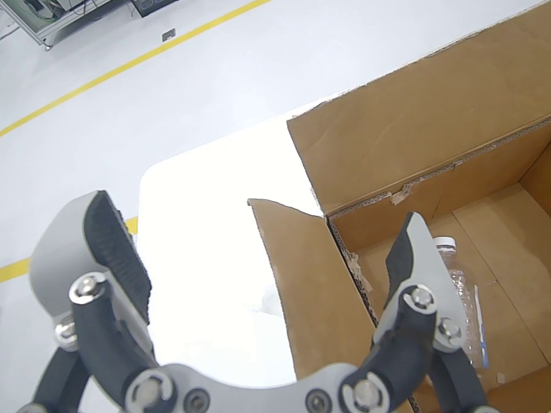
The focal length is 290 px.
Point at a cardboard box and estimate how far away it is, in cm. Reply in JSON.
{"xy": [477, 138], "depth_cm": 29.3}
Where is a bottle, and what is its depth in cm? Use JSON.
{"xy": [475, 346], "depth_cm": 31.0}
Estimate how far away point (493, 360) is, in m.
0.336
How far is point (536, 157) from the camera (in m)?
0.354
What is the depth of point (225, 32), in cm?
196.1
